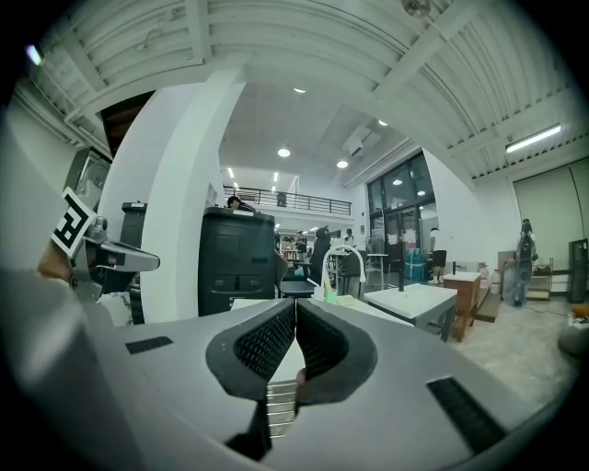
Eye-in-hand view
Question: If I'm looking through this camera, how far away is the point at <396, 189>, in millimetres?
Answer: 4843 mm.

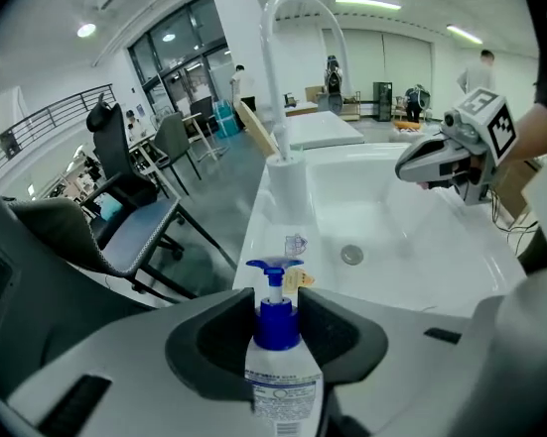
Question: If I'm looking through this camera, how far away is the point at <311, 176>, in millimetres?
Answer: 401 mm.

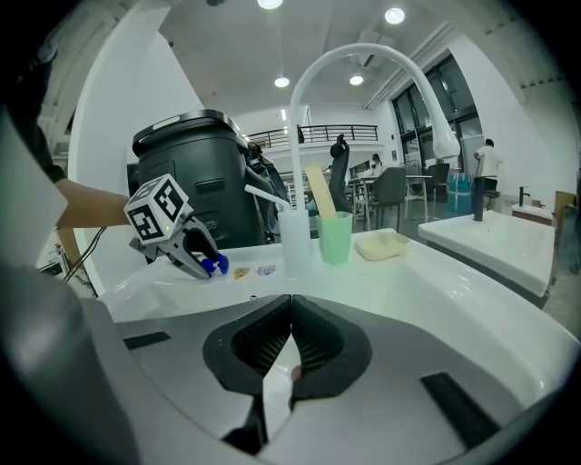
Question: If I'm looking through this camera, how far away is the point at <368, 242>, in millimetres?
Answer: 284 mm.

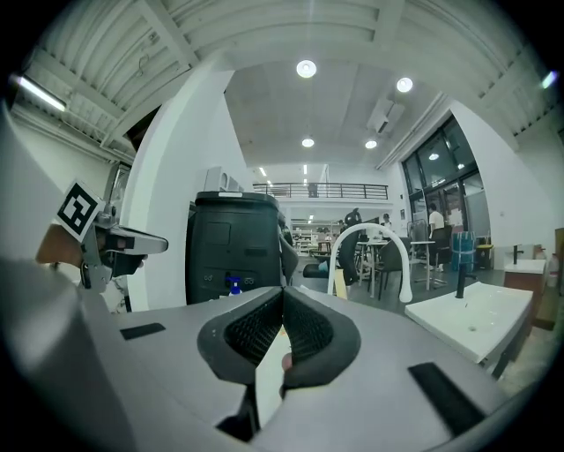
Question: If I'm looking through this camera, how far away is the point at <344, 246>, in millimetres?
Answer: 1398 mm.

